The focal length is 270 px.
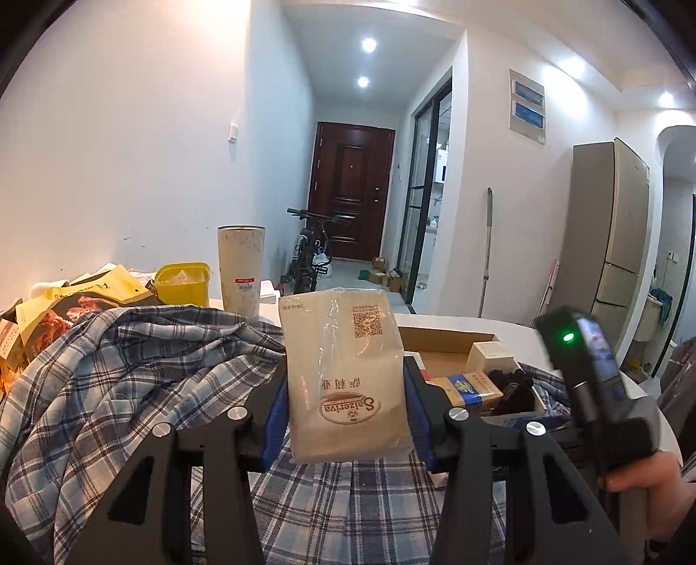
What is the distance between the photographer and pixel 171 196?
2.426 ft

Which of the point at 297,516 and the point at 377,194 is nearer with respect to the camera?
the point at 297,516

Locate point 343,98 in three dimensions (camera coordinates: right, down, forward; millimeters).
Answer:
(-54, -2763, 3058)

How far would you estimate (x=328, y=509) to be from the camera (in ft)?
0.529

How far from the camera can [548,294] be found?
61.79 inches

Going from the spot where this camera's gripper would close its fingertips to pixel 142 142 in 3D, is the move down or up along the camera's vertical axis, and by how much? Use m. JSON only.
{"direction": "up", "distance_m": 0.468}

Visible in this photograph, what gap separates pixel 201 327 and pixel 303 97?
2.998 m

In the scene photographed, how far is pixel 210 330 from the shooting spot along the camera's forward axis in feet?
1.012

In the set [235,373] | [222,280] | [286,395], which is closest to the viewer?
[286,395]

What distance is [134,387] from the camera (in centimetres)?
20.6

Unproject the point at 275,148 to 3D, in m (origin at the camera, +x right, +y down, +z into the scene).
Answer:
(-0.567, -1.134, 1.819)

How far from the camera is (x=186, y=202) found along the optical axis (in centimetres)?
84.8

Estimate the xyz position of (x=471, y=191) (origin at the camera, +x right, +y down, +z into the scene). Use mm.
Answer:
(740, -606, 1393)

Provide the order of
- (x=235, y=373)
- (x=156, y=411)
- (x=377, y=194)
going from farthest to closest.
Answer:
(x=377, y=194), (x=235, y=373), (x=156, y=411)

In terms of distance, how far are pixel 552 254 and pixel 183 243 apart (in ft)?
7.253

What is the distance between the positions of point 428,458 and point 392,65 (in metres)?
2.987

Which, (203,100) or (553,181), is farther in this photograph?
(553,181)

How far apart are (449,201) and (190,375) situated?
65.92 inches

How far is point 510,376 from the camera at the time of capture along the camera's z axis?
0.284m

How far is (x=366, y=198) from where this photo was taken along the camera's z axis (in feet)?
13.074

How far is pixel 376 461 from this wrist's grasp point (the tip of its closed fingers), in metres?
0.157

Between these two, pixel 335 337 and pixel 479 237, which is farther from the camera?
pixel 479 237

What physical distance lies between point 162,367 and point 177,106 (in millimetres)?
867

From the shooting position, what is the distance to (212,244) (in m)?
1.141

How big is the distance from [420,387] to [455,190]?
1647 mm

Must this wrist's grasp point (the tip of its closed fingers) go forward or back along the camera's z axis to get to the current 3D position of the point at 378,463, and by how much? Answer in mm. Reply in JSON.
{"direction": "forward", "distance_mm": 85}

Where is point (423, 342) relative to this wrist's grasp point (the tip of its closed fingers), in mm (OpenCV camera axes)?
(120, 43, 274)
